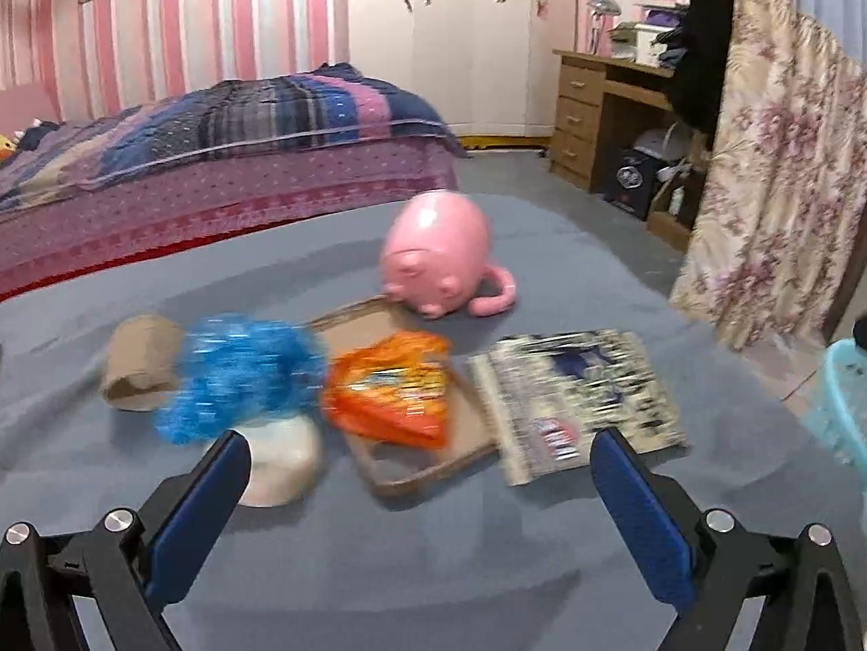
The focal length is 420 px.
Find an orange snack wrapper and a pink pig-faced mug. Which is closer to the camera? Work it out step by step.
Orange snack wrapper: at (394, 395), depth ≈ 21.1 cm
Pink pig-faced mug: at (438, 256), depth ≈ 26.7 cm
Depths: 21.1 < 26.7
Closer to the camera: orange snack wrapper
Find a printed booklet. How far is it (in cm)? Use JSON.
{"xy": [580, 401], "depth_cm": 20.9}
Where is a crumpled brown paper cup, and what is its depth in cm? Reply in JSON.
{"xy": [141, 371], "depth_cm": 20.4}
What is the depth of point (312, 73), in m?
2.237
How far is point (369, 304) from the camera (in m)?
0.300
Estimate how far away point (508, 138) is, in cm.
258.6
